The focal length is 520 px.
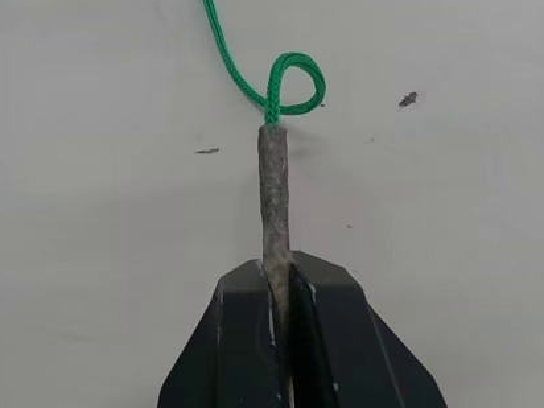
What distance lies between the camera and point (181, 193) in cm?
12.9

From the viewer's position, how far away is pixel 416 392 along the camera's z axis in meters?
0.066

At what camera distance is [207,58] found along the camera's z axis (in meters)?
0.148

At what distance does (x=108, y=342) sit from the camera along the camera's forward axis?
111 millimetres

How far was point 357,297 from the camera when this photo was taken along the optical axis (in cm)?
7.7

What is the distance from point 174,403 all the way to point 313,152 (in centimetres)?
8.8

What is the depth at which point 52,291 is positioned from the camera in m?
0.114

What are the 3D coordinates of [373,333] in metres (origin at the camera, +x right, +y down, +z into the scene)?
(0.014, 0.018, 0.071)

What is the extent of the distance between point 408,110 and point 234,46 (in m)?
0.053

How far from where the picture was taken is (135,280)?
118 millimetres

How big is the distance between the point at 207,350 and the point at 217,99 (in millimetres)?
87

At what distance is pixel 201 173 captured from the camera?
0.132 m

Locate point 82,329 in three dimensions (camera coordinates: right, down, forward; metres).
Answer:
(-0.043, 0.028, 0.111)

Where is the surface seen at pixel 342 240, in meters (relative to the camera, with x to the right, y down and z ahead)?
(0.017, 0.009, 0.130)

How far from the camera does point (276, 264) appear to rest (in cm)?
9.3
